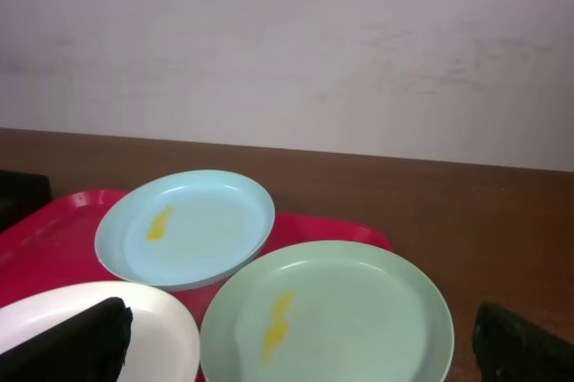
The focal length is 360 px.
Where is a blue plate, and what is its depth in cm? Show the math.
Pixel: (183, 231)
Endpoints: (98, 259), (272, 202)
Apparent size = √((272 − 98)² + (259 − 202)²) = 183 px
True size ≈ 18.4 cm
Depth = focal length × true size ÷ apparent size = 360 × 18.4 ÷ 183 = 36.2 cm
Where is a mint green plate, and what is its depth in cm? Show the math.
Pixel: (328, 316)
Endpoints: (206, 313), (449, 313)
Apparent size = 449 − 206 = 243 px
True size ≈ 18.5 cm
Depth = focal length × true size ÷ apparent size = 360 × 18.5 ÷ 243 = 27.4 cm
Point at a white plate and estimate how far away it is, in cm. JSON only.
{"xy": [163, 349], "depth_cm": 27.4}
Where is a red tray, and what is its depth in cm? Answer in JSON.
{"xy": [38, 258], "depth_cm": 37.4}
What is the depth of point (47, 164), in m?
0.584
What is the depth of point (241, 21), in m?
0.563
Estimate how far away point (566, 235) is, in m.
0.425
